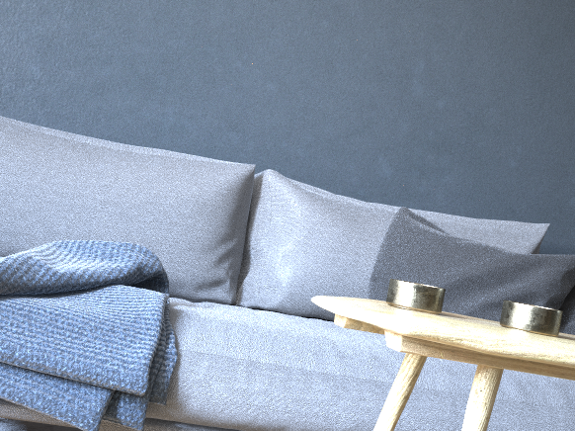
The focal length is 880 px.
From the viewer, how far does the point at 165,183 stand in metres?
2.20

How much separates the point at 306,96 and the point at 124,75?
21.8 inches

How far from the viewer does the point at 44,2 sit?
2.47 metres

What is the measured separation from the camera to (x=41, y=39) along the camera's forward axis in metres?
2.46

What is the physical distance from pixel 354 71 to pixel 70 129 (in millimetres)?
881

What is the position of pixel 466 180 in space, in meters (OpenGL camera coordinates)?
(0.56, 0.11, -2.83)

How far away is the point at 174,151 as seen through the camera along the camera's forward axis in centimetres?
257

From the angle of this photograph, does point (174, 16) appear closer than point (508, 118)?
Yes

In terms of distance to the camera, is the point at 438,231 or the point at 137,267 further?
the point at 438,231

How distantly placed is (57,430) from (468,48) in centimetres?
170

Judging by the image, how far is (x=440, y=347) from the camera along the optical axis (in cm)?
95

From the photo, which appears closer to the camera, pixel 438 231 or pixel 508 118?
pixel 438 231

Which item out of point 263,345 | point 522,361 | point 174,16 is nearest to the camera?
point 522,361

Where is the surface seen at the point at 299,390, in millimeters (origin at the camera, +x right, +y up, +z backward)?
(23, -338, -1693)

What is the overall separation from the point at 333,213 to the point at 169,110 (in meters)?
0.61

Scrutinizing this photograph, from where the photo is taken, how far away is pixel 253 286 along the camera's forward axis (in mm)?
2339

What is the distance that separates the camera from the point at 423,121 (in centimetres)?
278

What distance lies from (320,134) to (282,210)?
448 millimetres

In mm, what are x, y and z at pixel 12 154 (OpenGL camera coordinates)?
(-671, 149, -2095)

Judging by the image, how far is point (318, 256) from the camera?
2285mm

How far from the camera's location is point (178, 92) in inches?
101

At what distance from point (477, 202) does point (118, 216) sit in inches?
48.7

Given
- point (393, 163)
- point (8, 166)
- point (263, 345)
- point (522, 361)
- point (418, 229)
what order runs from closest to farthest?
point (522, 361) → point (263, 345) → point (8, 166) → point (418, 229) → point (393, 163)
